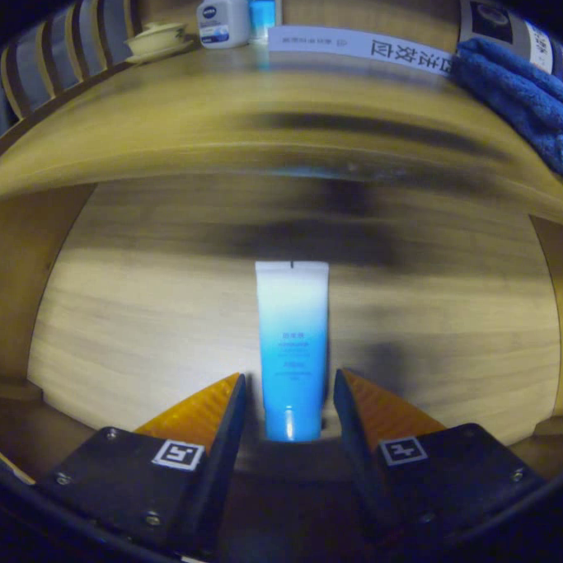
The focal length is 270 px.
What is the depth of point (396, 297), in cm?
16.6
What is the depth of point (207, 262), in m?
0.177
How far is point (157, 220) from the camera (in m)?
0.191
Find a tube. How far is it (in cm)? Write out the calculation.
Location: (292, 340)
Edges: (260, 351), (328, 351)
Apparent size = 328 - 260 = 68 px
Physical size ≈ 3.8 cm
Depth = focal length · physical size / apparent size = 270 · 3.8 / 68 = 15.1 cm
